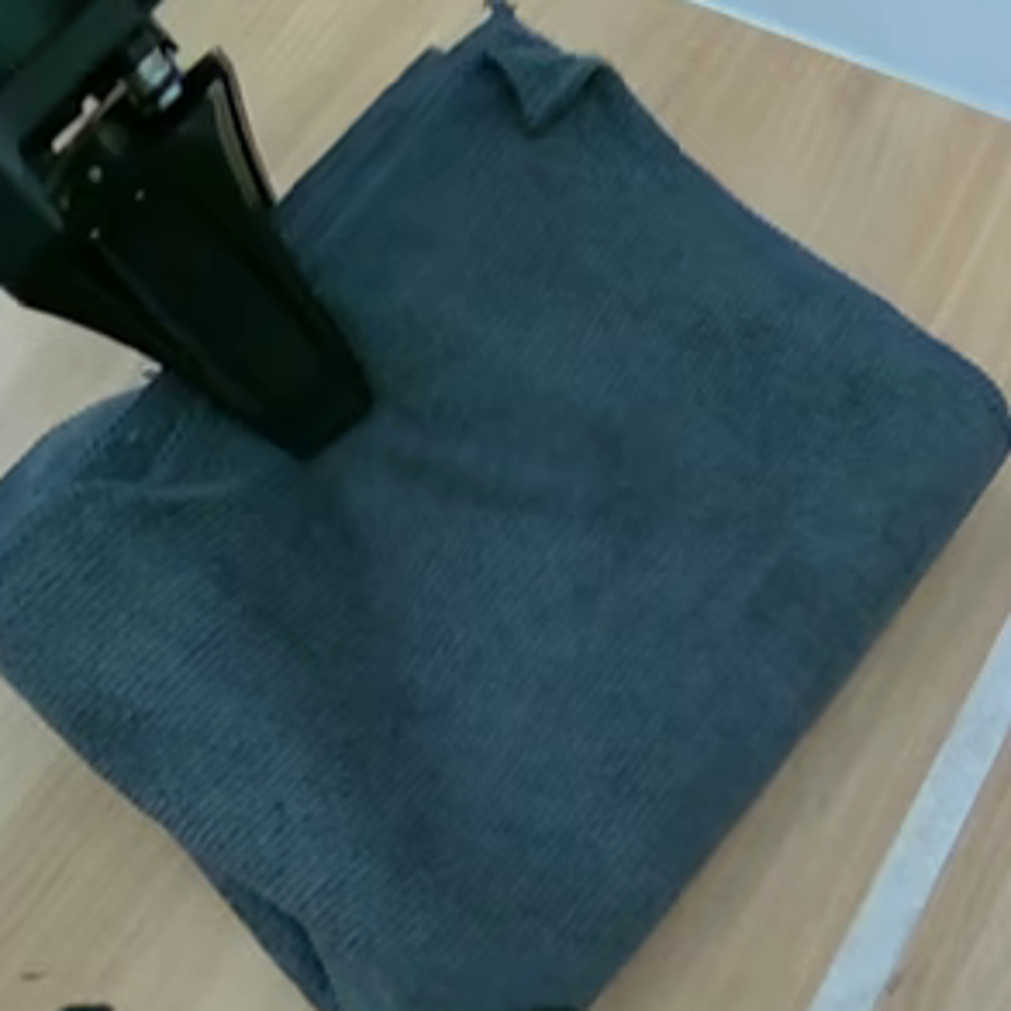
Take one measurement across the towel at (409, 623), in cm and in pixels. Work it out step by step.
Real size ≈ 19.3 cm
Edge pixels: (188, 852), (781, 239)
Apparent size = sqrt((781 - 188)^2 + (852 - 239)^2) = 853 px
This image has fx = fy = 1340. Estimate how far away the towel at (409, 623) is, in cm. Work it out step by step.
Distance from the camera = focal length * real size / apparent size = 1340 * 19.3 / 853 = 30.3 cm
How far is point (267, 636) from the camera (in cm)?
27.4
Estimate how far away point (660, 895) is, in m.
0.28
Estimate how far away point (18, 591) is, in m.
0.27
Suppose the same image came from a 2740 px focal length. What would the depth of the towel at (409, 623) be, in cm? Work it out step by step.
Distance from the camera = focal length * real size / apparent size = 2740 * 19.3 / 853 = 62.0 cm
